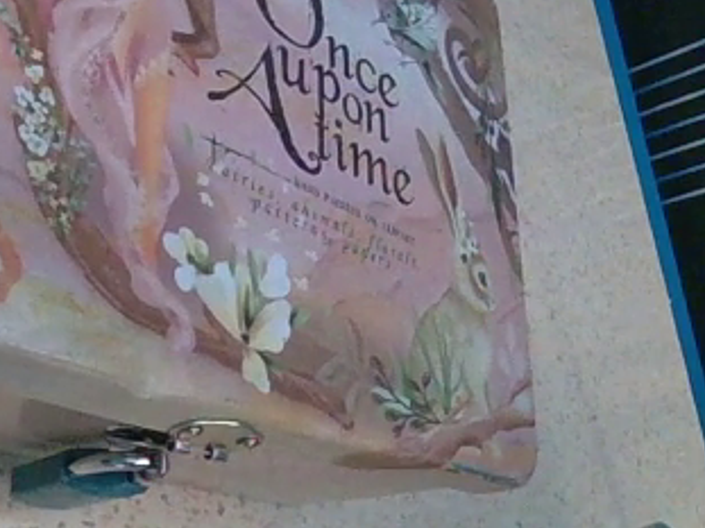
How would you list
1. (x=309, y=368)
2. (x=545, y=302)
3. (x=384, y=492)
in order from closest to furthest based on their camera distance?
(x=309, y=368) < (x=384, y=492) < (x=545, y=302)

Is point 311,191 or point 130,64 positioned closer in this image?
point 130,64

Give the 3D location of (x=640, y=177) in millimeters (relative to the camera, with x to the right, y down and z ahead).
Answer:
(215, -63, 717)

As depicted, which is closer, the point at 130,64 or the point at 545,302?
the point at 130,64

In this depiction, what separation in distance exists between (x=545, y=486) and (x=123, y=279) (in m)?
0.340

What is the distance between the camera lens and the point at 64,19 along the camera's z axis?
0.528 ft

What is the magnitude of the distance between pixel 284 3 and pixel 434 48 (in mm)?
70

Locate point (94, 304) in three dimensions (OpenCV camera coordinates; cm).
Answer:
(-4.5, 0.7, 14.8)

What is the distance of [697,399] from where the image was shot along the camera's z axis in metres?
0.694

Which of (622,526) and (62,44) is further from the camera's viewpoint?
(622,526)

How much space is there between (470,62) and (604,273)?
321 mm

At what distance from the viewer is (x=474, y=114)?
0.289 metres

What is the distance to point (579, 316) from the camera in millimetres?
536

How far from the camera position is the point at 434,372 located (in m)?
0.230

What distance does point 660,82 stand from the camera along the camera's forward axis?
2.471ft

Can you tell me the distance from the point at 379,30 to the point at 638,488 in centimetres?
38.1

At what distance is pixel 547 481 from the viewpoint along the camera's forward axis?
0.452 m

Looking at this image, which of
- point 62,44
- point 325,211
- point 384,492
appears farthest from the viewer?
point 384,492

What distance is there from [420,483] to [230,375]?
96 mm

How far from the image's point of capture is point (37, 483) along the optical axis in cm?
19.6

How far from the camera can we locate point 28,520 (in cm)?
21.7

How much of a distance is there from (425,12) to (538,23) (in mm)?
351

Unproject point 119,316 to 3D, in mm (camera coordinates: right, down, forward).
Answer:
(-41, 9, 152)
